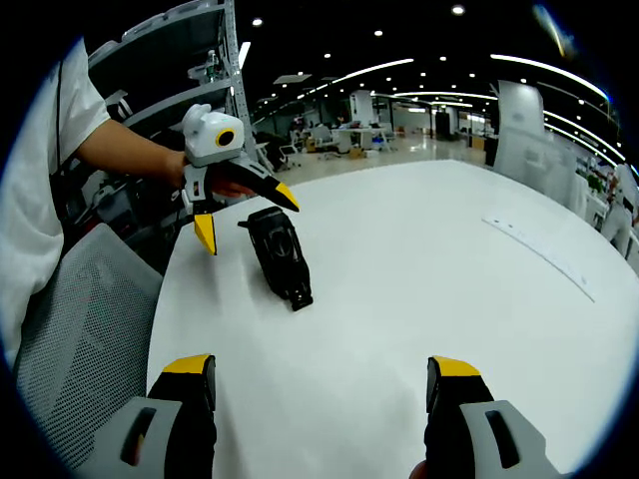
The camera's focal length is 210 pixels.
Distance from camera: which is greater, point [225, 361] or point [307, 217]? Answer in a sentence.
As for point [225, 361] and point [307, 217], the farther away is point [307, 217].

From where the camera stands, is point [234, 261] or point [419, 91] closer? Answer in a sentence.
Between point [234, 261] and point [419, 91], the lens is nearest to point [234, 261].

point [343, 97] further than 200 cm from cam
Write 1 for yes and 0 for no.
1

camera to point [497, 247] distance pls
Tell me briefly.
The picture puts point [497, 247] at a depth of 24 cm.

